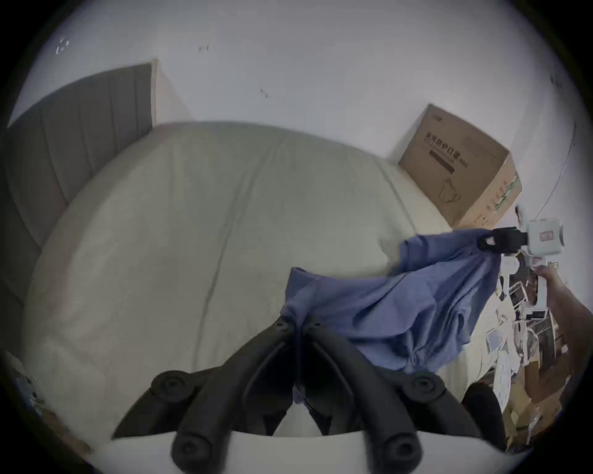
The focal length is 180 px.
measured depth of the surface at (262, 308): 23 cm.
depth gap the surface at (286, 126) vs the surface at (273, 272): 52 cm.
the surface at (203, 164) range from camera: 42 cm.
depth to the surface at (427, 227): 52 cm.
